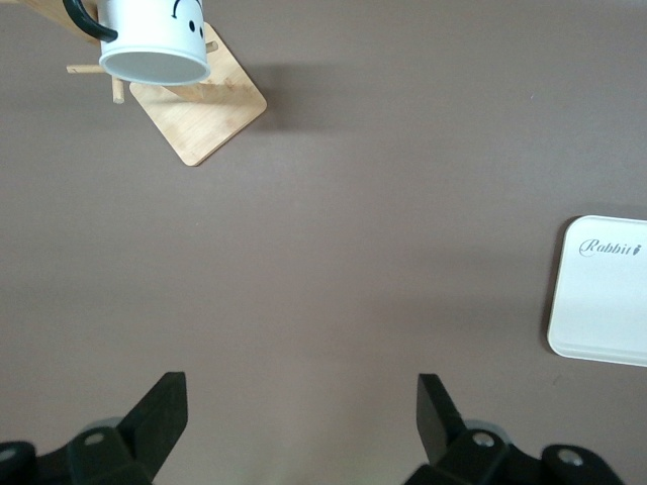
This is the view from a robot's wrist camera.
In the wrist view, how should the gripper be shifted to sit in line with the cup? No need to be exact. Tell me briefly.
Shift 5 inches left and 9 inches up.
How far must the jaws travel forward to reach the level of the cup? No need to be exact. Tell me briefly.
About 7 inches.
